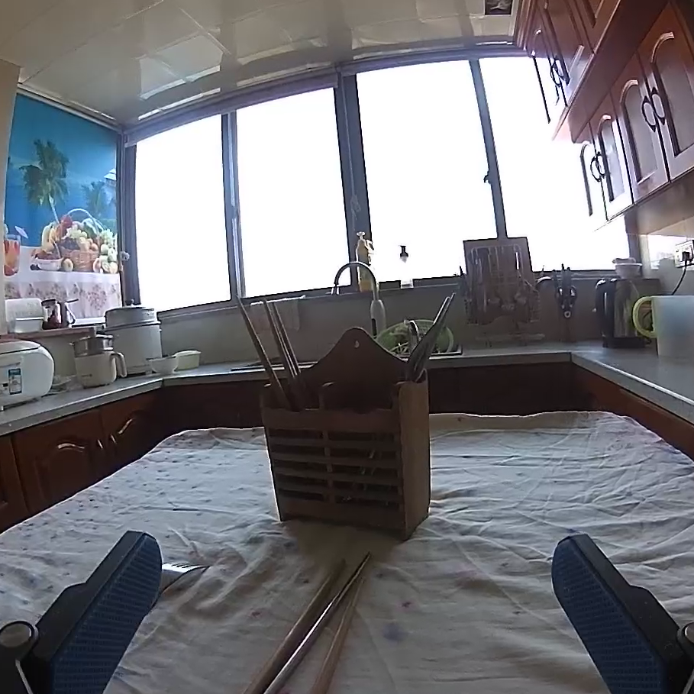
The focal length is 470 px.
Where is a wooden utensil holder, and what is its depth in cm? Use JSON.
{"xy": [341, 466], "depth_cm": 42.5}
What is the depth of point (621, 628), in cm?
7.2
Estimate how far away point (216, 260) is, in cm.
234.0
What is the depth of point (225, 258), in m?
2.32
